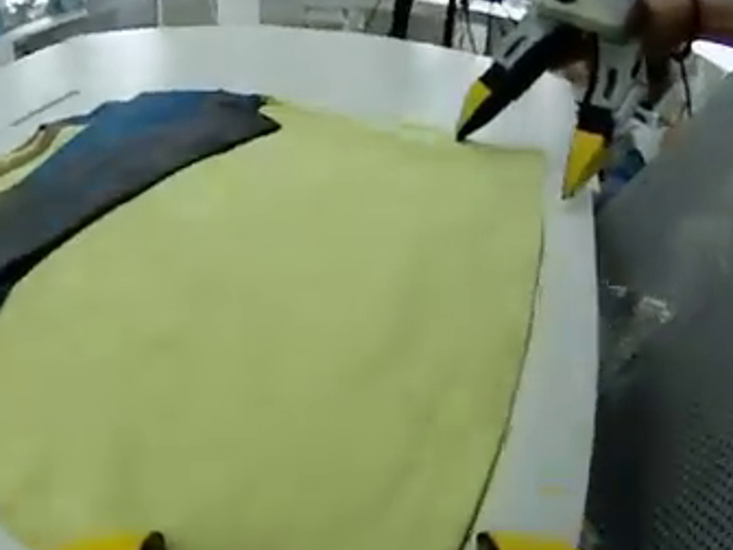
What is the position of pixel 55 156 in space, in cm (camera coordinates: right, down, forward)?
(-24.0, -10.5, 29.8)

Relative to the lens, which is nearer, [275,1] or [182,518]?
[182,518]

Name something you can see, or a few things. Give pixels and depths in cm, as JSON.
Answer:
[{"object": "large yellow cloth", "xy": [273, 378], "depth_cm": 15.6}, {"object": "dark grey garment", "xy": [44, 193], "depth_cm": 25.1}]

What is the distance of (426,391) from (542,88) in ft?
1.837

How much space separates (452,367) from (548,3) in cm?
26.4

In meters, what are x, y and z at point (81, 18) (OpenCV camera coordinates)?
(-1.665, -1.691, 2.143)

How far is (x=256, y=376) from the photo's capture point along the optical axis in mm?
156

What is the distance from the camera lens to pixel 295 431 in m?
0.140

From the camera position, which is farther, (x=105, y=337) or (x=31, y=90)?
(x=31, y=90)

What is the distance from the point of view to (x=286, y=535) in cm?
11.2

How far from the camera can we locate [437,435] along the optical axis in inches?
5.64

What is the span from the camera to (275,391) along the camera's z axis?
0.152 m

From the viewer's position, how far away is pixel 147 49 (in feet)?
2.165

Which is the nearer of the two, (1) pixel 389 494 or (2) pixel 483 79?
(1) pixel 389 494

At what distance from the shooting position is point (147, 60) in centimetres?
58.2

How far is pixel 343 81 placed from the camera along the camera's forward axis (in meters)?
0.465

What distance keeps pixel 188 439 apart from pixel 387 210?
16.3cm

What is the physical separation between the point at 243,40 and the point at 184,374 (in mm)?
681
